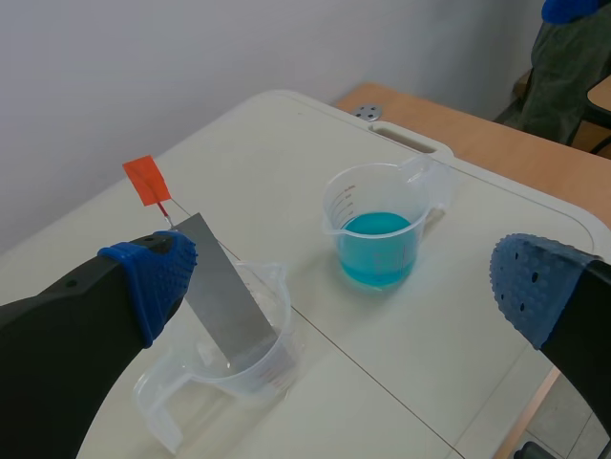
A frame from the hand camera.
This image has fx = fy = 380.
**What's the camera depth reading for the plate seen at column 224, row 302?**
I'd estimate 0.289 m.

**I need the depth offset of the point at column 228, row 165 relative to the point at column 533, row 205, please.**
The point at column 228, row 165 is farther by 0.135 m.

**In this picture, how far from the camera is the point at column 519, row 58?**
Its depth is about 1.703 m.

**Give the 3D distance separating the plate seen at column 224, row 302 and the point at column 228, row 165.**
Around 0.280 m.

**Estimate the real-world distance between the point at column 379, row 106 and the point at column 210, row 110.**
They're about 0.433 m apart.

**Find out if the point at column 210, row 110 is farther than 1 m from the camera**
No

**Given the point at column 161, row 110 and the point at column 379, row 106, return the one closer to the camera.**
The point at column 161, row 110 is nearer the lens.

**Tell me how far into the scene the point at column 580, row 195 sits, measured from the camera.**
The camera is 0.659 m from the point at column 580, row 195.

